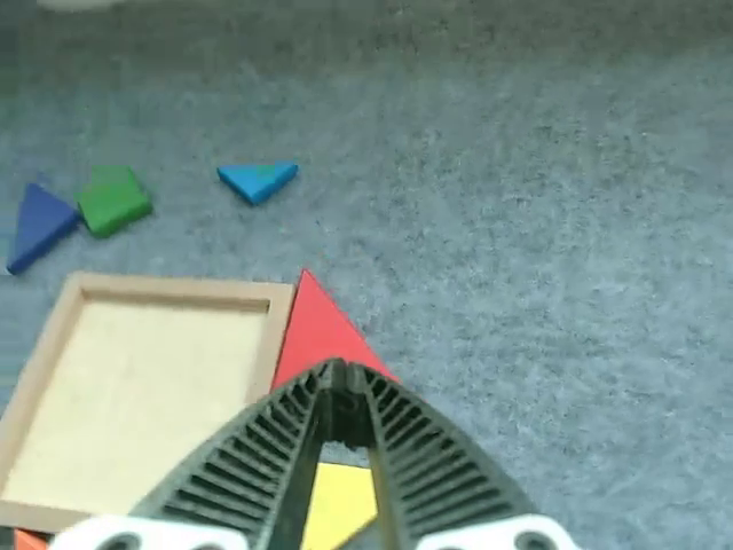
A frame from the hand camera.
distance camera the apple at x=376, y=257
Not in this picture.
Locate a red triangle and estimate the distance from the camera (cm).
x=316, y=331, 24 centimeters
